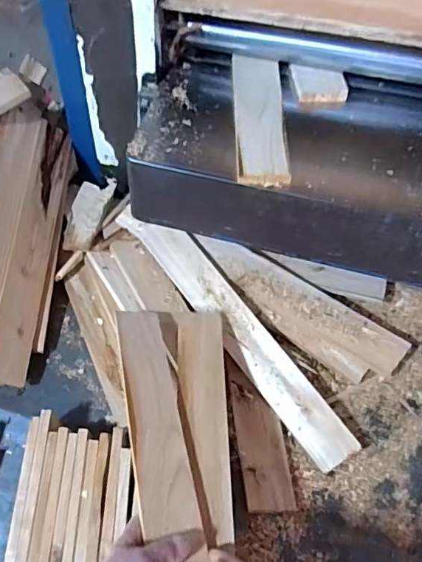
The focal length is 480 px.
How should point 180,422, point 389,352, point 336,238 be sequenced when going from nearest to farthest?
1. point 180,422
2. point 336,238
3. point 389,352

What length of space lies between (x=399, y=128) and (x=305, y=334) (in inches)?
12.65

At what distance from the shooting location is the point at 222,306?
2.586 feet

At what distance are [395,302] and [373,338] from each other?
125 millimetres

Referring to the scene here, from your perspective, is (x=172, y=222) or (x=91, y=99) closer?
(x=172, y=222)

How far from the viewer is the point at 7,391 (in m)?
0.731

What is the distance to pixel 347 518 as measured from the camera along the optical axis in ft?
2.190

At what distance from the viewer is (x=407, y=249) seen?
684mm

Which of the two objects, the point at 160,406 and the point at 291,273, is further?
the point at 291,273

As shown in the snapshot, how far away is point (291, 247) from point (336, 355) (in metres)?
0.193

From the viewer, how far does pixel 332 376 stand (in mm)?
791

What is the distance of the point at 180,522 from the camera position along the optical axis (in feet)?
1.659

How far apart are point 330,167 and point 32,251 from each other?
484mm

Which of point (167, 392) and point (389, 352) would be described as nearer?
point (167, 392)

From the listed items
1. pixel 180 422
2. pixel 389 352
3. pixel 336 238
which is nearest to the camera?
pixel 180 422

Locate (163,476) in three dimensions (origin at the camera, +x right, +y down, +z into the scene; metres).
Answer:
(-0.056, 0.232, 0.543)

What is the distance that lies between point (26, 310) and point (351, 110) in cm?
58.0

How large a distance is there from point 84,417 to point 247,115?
0.508 m

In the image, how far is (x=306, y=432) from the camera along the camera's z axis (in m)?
0.713

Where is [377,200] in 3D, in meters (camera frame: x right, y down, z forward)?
(0.206, -0.096, 0.658)

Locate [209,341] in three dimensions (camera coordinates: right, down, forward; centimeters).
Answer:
(-0.3, 9.4, 72.5)

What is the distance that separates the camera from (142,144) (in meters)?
0.703

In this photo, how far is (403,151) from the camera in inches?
28.06
